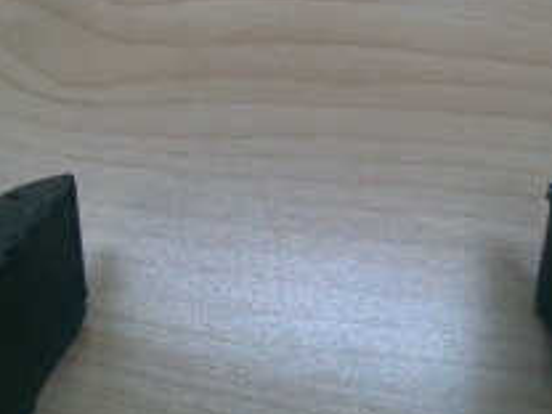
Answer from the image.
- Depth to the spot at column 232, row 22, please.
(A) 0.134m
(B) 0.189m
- (A) 0.134m
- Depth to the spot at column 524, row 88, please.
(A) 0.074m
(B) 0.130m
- (B) 0.130m
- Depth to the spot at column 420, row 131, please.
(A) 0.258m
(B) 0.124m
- (B) 0.124m
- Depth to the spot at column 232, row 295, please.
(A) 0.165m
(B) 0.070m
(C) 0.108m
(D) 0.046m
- (C) 0.108m
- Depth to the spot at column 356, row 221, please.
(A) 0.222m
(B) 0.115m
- (B) 0.115m
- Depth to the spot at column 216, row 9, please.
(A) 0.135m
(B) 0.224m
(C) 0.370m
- (A) 0.135m
